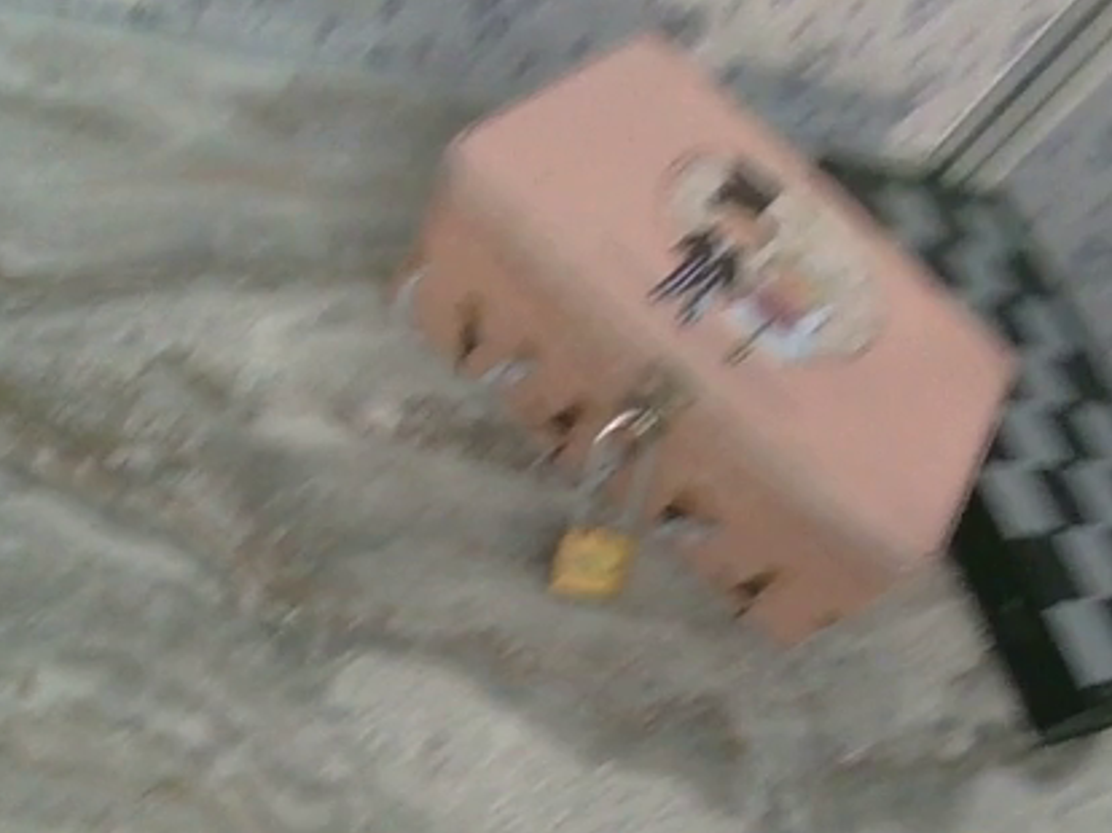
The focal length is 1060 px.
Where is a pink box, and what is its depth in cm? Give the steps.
Position in the image: (621, 232)
Edge pixels: (474, 126), (945, 539)
Apparent size = sqrt((945 - 474)^2 + (539 - 126)^2) = 626 px
True size: about 24.2 cm
Distance = focal length * true size / apparent size = 1060 * 24.2 / 626 = 41.0 cm
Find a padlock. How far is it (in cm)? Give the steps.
Position in the image: (597, 546)
Edge pixels: (581, 596), (644, 408)
Apparent size = sqrt((644 - 581)^2 + (596 - 408)^2) = 198 px
True size: about 7.8 cm
Distance = focal length * true size / apparent size = 1060 * 7.8 / 198 = 41.8 cm
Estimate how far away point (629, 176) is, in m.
0.433
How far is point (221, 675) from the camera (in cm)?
33.5
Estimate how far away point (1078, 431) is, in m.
0.610
